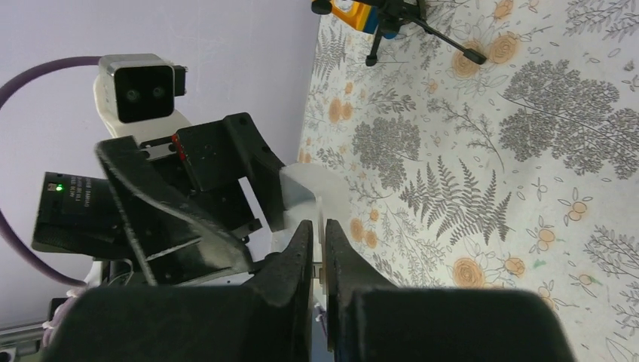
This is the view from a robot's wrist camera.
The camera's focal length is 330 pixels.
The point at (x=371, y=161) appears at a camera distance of 50.9 cm.
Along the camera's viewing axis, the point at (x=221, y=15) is 64.1 cm out.
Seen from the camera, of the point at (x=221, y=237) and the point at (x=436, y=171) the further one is the point at (x=436, y=171).
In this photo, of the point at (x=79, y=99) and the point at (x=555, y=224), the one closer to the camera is the point at (x=555, y=224).
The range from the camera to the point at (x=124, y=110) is 22.7 cm.
